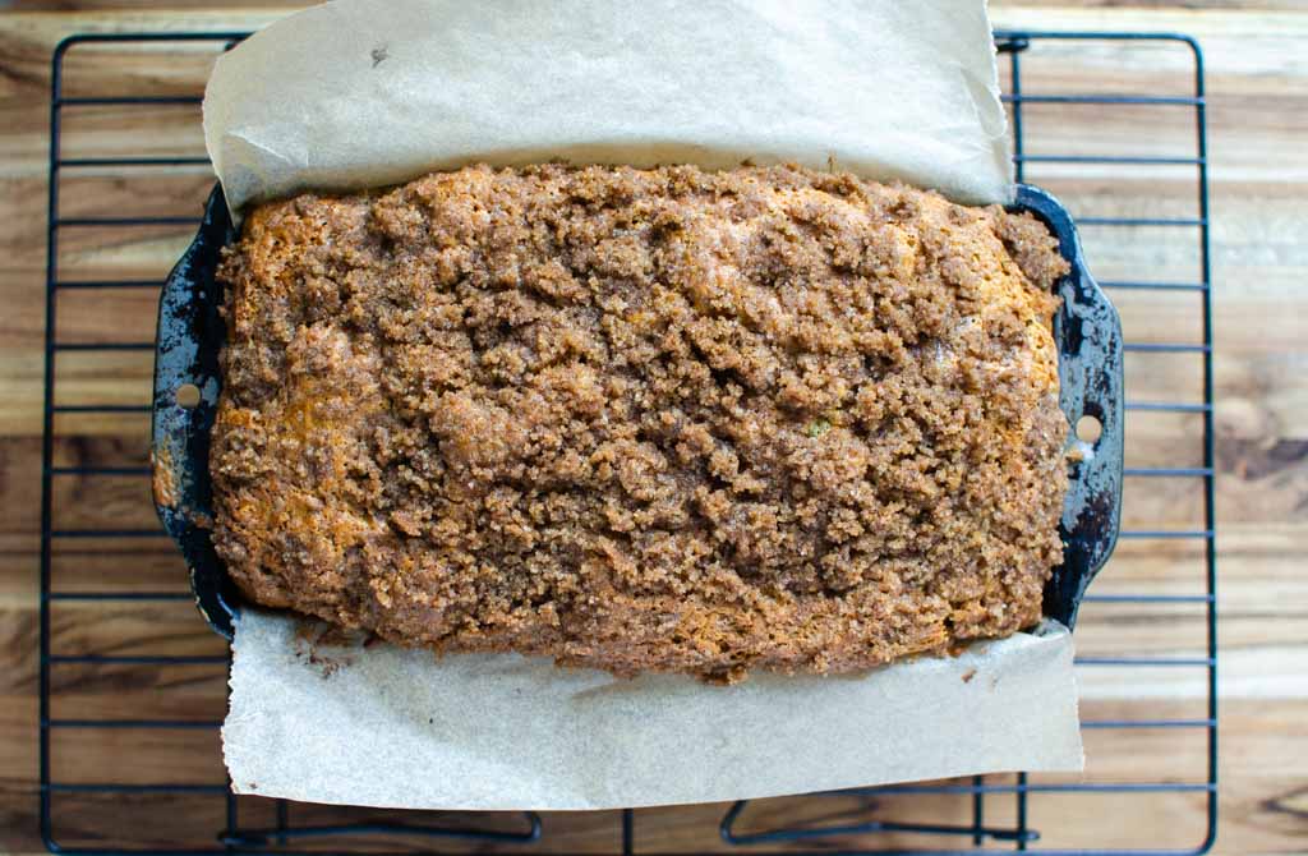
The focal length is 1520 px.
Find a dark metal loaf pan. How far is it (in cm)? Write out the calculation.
Pixel: (205, 341)
Endpoints: (159, 414), (1120, 414)
Apparent span = 1120 - 159 = 961 px
Actual span ~ 27.0 cm
Distance from the camera = focal length * actual span / apparent span = 1520 * 27.0 / 961 = 42.7 cm
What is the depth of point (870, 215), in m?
0.414
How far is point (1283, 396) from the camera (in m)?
0.503
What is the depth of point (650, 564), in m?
0.402
